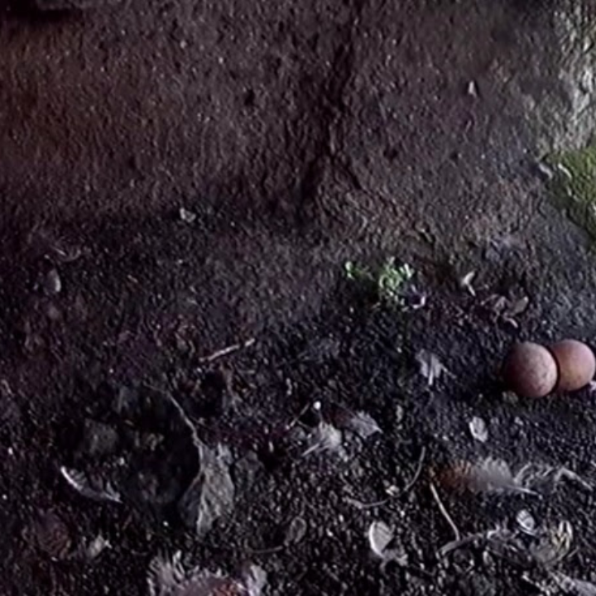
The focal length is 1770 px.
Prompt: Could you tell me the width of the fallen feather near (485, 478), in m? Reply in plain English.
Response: In reality, the fallen feather near (485, 478) is 0.03 meters wide.

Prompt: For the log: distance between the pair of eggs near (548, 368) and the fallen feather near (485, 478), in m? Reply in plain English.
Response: Between the pair of eggs near (548, 368) and the fallen feather near (485, 478), the distance is 0.13 meters.

